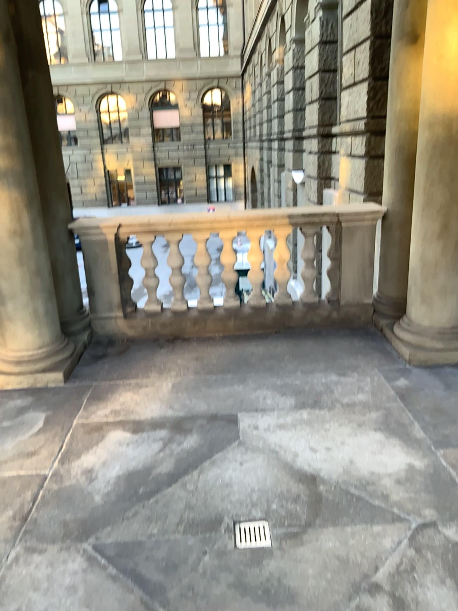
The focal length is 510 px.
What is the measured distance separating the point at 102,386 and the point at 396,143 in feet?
9.51

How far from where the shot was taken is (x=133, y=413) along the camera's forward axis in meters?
3.11

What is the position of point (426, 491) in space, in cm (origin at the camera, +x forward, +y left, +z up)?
(230, -90, -87)

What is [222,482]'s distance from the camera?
2.45 m

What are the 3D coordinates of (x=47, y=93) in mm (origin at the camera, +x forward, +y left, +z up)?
(3855, 1363, 1555)

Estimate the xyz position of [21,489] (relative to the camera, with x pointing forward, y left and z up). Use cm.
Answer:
(244, 99, -91)

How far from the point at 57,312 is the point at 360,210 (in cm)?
246

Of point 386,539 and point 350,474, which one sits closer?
point 386,539

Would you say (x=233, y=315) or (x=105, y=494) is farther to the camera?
(x=233, y=315)

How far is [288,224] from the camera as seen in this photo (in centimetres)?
413

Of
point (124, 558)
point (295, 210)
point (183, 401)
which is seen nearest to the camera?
point (124, 558)

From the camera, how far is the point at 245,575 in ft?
6.30

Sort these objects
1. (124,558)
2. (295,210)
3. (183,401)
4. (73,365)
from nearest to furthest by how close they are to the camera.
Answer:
1. (124,558)
2. (183,401)
3. (73,365)
4. (295,210)

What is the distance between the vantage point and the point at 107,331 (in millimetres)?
4309

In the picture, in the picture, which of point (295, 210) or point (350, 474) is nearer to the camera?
point (350, 474)

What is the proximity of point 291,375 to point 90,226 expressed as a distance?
198cm

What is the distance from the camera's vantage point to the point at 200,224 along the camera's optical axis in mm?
4176

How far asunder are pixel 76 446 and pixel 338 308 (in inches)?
95.8

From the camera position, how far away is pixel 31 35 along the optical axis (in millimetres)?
3623

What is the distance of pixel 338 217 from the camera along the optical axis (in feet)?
13.2

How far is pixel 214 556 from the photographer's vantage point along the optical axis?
201cm

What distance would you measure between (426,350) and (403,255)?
1041 mm

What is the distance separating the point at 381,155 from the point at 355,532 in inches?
118
